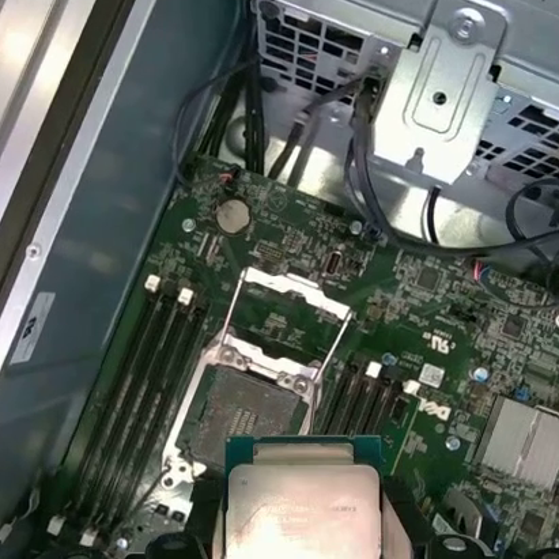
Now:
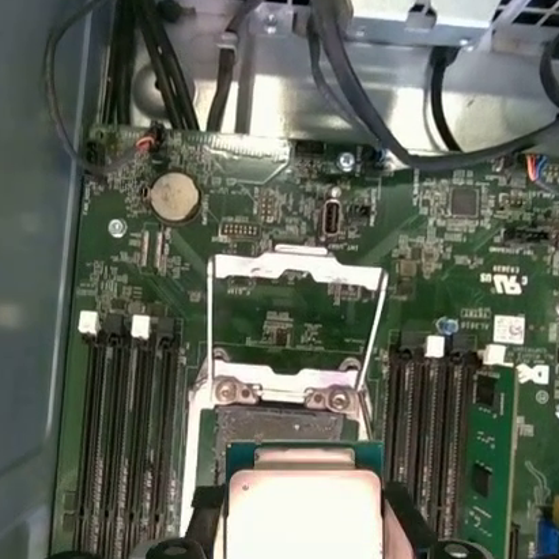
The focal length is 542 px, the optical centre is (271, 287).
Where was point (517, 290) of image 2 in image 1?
[446, 350]
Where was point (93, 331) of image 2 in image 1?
[153, 289]
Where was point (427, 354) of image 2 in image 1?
[367, 373]
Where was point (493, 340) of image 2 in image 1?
[417, 379]
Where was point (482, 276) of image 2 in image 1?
[424, 334]
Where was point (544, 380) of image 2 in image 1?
[445, 417]
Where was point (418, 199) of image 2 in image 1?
[397, 267]
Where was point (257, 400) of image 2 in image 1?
[246, 369]
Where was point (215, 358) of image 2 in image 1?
[227, 332]
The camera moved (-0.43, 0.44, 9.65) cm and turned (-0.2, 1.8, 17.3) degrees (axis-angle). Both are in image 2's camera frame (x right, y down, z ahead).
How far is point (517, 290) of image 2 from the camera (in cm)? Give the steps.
In image 1: (446, 350)
Lens distortion: small
Corrected for the turn = (446, 350) rotated by (0.2, -1.8, -17.3) degrees = (438, 296)
Shift in x = 438 - 517 = -79 px
Pixels from centre = 438 - 271 = 167 px
Depth = (focal length * move right - pixels from centre * move ahead) / shift = (542 * (-0.43) - 167 * 9.65) / (-79) = (-233.06 - 1611.55) / (-79) = -1844.61 / (-79) = 23.3 cm
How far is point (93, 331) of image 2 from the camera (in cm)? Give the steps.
In image 1: (153, 289)
Lens distortion: small
Corrected for the turn = (153, 289) rotated by (0.2, -1.8, -17.3) degrees = (141, 325)
Shift in x = 141 - 93 = 48 px
Pixels from centre = 141 - 271 = -130 px
Depth = (focal length * move right - pixels from centre * move ahead) / shift = (542 * (-0.43) - (-130) * 9.65) / 48 = (-233.06 - (-1254.5)) / 48 = 1021.44 / 48 = 21.3 cm
